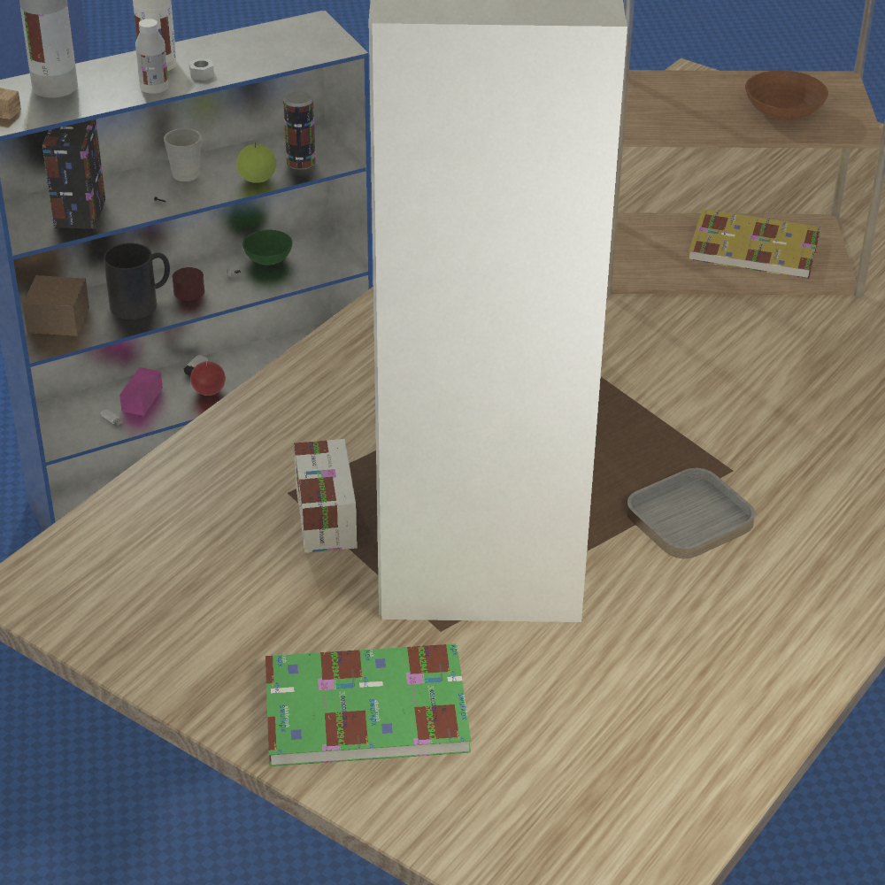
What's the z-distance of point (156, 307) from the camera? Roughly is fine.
approx. 3.4 m
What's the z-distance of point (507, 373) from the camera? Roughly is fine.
approx. 2.0 m
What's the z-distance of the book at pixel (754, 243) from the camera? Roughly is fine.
approx. 2.8 m
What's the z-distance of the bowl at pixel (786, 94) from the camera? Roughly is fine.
approx. 2.6 m
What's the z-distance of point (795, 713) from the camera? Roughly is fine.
approx. 2.1 m
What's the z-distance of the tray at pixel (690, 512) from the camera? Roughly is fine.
approx. 2.3 m
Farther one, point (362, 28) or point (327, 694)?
point (362, 28)
